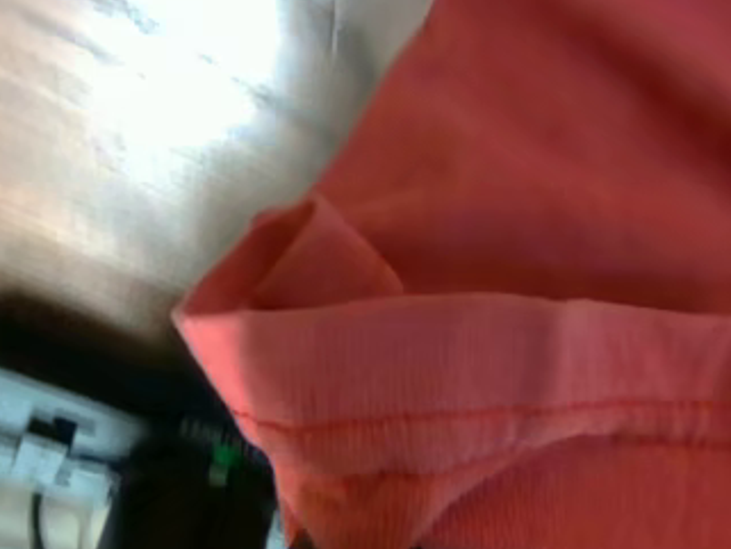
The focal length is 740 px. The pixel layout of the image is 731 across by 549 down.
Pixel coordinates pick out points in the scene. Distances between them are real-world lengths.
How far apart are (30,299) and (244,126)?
0.114 meters

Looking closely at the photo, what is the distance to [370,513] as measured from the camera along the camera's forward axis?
8.8 centimetres

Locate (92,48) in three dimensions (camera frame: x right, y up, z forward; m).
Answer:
(-0.075, 0.061, 0.203)

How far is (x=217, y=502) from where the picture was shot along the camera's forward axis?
276 millimetres

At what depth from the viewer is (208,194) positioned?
0.233 m

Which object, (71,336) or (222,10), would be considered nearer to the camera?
(222,10)

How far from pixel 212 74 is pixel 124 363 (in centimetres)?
13.1

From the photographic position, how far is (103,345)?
283 millimetres

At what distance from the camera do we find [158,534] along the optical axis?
27.1cm

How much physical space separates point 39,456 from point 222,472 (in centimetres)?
7.1

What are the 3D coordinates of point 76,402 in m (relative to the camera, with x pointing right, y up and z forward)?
(-0.105, -0.047, 0.265)

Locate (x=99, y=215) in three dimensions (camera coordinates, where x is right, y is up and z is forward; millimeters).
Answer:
(-87, 19, 241)

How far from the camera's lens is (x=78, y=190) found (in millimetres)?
235

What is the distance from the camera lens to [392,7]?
0.191 metres

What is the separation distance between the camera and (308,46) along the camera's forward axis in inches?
7.85

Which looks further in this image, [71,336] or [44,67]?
[71,336]

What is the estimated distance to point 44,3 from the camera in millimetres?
195

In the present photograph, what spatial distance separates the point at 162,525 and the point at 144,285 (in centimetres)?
9.0

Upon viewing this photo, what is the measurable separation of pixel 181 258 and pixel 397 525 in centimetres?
18.0

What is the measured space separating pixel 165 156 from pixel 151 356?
9.4 centimetres
